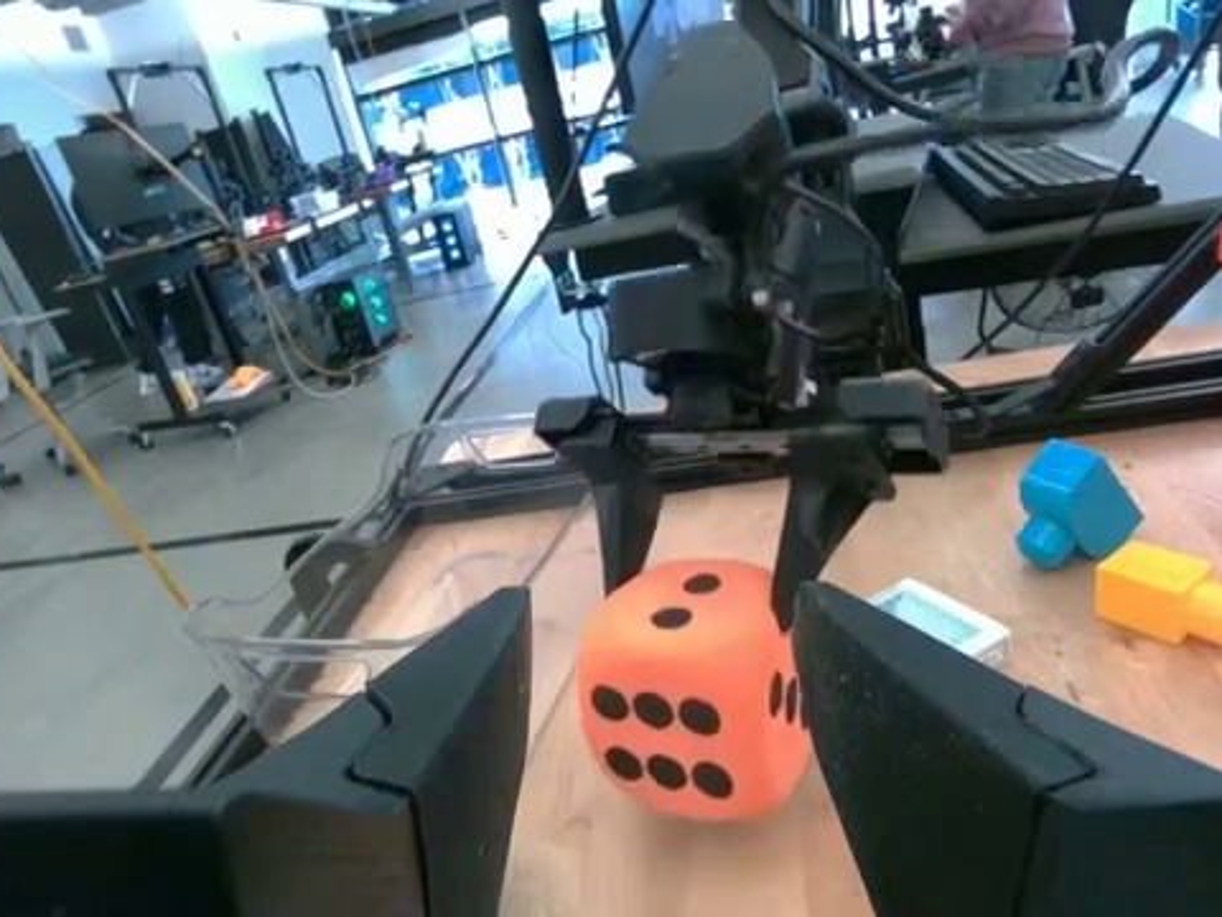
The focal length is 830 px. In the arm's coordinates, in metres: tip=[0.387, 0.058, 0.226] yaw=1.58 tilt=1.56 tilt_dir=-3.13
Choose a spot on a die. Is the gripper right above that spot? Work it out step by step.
Die: at (696, 683)
Spot straight below the gripper: below the picture
Gap right in the picture ≈ 0.000 m
Gap up in the picture ≈ 0.157 m
Picture right, in the arm's axes = (cos(yaw), sin(yaw)) = (cos(1.58), sin(1.58)) = (-0.009, 1.000)
Picture up, in the arm's axes = (-sin(yaw), cos(yaw)) = (-1.000, -0.009)
Move = gap right × picture right + gap up × picture up = 0.000 × (-0.009, 1.000) + 0.157 × (-1.000, -0.009) = (-0.157, -0.001) m
Goal = tip + move = (0.387, 0.058) + (-0.157, -0.001) = (0.230, 0.057) m
Length of the move = √((-0.157)² + (-0.001)²) = 0.157 m
Lined up (within 0.02 m)? 0.157 ≥ 0.02, so no
